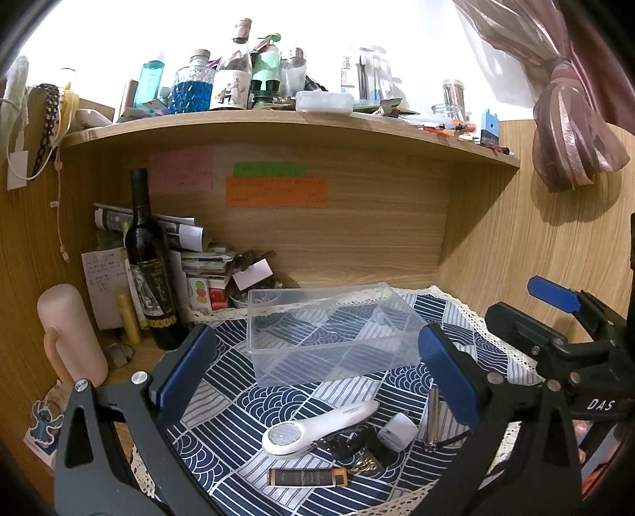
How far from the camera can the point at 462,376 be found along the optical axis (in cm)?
6.6

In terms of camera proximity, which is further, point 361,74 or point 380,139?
point 361,74

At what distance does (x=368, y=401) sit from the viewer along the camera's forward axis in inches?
10.41

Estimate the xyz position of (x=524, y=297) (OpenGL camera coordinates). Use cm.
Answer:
(37.8, -7.4, -32.2)

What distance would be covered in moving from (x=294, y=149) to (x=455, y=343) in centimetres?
48.6

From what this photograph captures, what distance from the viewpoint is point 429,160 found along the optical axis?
50.5cm

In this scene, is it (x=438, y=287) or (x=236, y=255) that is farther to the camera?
(x=438, y=287)

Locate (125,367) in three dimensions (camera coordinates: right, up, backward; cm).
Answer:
(-31.0, -17.8, -27.0)

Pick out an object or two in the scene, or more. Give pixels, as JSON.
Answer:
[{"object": "clear box", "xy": [330, 330]}]

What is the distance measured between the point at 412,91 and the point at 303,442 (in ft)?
2.247

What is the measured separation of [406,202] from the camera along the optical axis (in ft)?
1.751

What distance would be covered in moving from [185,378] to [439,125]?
391 millimetres

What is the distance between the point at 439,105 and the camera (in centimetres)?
37.4

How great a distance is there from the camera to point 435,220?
1.840 feet

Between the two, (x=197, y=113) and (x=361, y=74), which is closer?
(x=197, y=113)

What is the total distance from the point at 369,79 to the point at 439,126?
20.8cm

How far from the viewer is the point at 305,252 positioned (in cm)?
53.0

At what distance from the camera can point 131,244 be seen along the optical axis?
27.6cm
